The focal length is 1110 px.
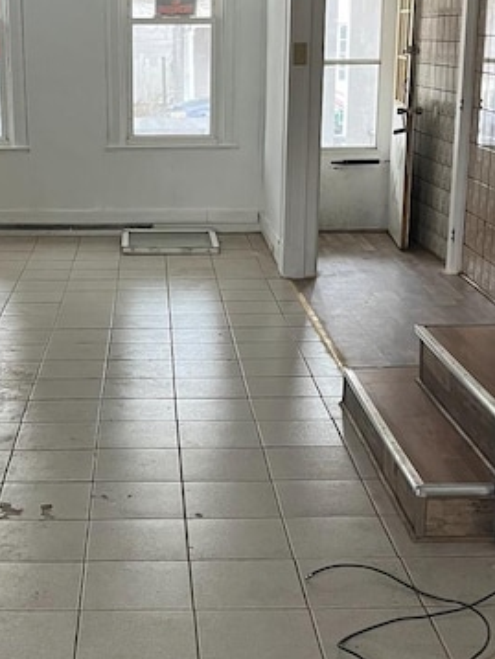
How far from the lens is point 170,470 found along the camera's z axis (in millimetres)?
4053

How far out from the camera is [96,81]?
835 centimetres

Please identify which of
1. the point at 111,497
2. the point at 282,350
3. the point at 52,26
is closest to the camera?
the point at 111,497

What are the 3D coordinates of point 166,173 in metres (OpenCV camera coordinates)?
(-0.63, -1.20, 8.56)

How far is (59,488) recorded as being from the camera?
3876 millimetres

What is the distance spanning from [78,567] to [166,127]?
18.8 feet

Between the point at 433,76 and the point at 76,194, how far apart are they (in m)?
2.82

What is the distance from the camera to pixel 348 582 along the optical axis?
10.7 ft

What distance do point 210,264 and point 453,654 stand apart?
4916 millimetres

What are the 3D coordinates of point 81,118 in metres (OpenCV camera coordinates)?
(-1.27, -1.60, 8.40)

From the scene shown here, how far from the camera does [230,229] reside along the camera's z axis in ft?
28.4

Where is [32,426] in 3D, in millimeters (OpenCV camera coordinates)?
(-887, 397, 4496)

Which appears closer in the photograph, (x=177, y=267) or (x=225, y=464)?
(x=225, y=464)

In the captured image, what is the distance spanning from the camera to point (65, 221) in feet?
28.0

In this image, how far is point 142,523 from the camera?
361 centimetres

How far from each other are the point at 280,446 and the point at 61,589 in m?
1.34

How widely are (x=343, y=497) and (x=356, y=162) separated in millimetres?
5273

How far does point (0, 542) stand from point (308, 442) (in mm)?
1362

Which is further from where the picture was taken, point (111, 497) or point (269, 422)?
point (269, 422)

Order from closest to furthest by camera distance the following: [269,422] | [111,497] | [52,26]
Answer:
[111,497] < [269,422] < [52,26]

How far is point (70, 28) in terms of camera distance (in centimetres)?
822

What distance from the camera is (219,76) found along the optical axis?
844 centimetres

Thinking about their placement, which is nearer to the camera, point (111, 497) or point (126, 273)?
point (111, 497)
